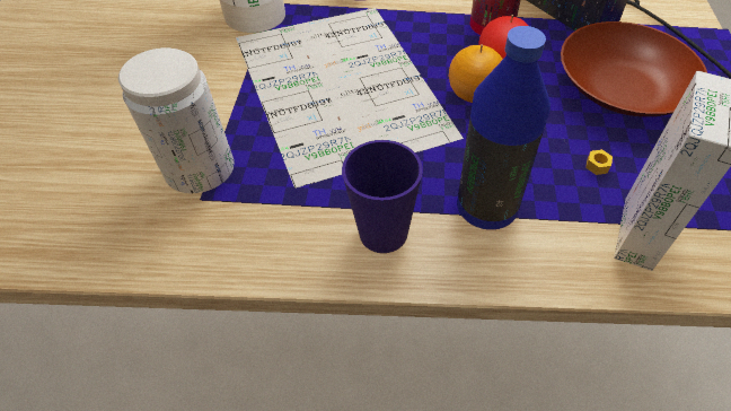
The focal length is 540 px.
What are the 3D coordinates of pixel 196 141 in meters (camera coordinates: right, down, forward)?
(-0.165, -0.063, 0.549)

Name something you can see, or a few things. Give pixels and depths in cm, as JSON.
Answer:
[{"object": "bottle", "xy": [504, 133], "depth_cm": 45.3}, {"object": "box", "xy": [681, 168], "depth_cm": 41.8}, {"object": "jar", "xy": [177, 119], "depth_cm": 52.0}]

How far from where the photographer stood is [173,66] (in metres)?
0.522

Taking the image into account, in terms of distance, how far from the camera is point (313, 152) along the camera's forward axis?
0.640 metres

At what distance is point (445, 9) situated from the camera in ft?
2.687

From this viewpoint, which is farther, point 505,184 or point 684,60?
point 684,60

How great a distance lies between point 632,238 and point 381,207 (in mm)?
248

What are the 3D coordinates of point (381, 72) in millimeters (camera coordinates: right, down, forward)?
(23, -178, 727)

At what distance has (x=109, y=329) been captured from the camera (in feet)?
4.558

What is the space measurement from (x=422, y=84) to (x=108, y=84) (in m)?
0.404

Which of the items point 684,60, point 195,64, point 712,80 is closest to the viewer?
point 712,80

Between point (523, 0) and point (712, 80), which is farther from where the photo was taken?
point (523, 0)

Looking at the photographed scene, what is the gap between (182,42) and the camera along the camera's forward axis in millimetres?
782

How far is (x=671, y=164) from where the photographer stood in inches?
16.51

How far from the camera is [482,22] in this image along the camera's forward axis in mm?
757

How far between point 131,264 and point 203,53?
0.338 metres

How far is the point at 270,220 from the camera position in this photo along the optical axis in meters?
0.584

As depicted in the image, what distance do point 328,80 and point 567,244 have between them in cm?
37.3
